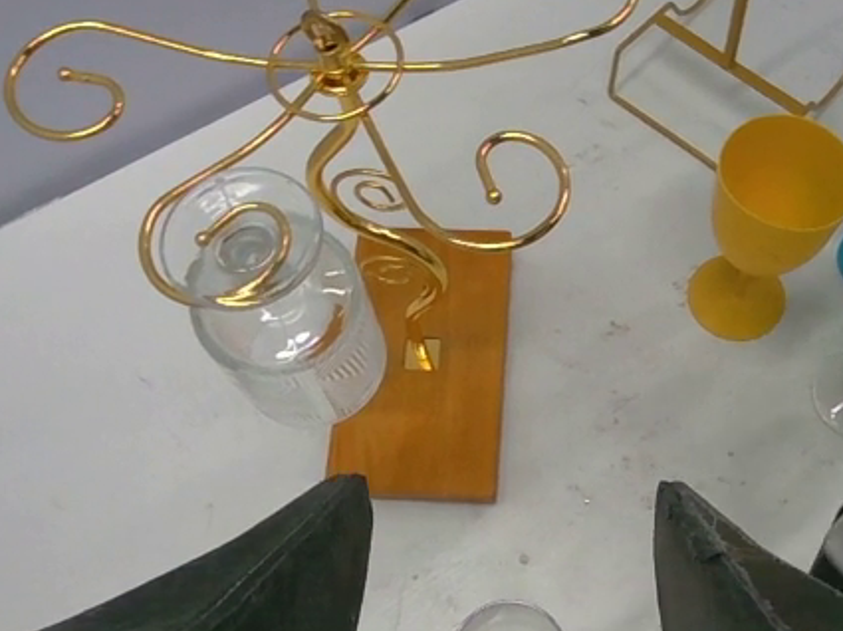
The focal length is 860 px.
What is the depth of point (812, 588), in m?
0.09
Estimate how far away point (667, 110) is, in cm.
73.0
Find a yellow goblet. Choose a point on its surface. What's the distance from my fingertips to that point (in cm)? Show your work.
Where the fingertips would meet: at (509, 495), depth ≈ 14.9 cm
Yellow goblet: at (786, 193), depth ≈ 55.8 cm
Forward = object depth - fingertip depth = 55.8 - 14.9 = 40.9 cm
Right of the fingertips ≈ 16.6 cm
Down from the fingertips ≈ -15.0 cm
Straight-line distance = √(forward² + right² + down²) = √(40.9² + 16.6² + (-15.0)²) = 46.6 cm
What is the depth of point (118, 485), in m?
0.62
